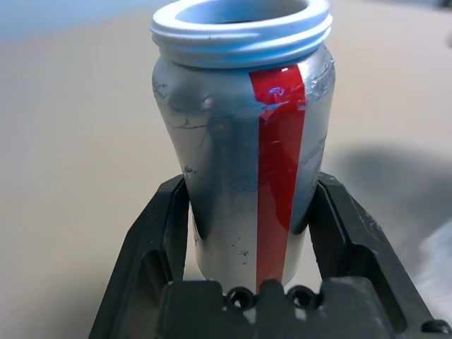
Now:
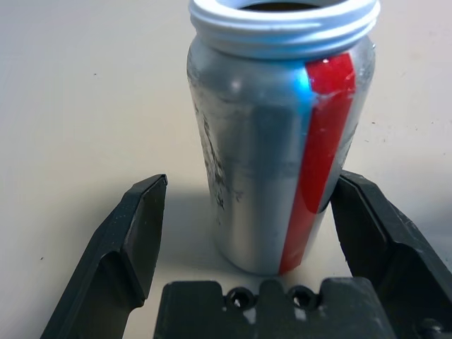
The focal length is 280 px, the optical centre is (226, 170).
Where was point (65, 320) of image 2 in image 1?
on the gripper
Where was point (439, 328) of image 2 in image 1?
on the gripper
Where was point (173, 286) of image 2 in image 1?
on the gripper
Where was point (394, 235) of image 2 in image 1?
on the gripper
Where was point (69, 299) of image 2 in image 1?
on the gripper
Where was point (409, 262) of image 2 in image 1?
on the gripper
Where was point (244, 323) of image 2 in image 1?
on the gripper
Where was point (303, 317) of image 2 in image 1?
on the gripper
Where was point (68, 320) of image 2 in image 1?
on the gripper
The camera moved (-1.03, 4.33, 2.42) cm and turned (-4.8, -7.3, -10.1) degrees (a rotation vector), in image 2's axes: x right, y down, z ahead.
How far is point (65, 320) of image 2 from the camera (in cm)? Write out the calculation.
Same point in image 1: it moves with the camera, so can't triangulate
Estimated depth: about 6.2 cm
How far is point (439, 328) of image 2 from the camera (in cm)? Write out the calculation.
Same point in image 1: it moves with the camera, so can't triangulate
Estimated depth: about 6.0 cm
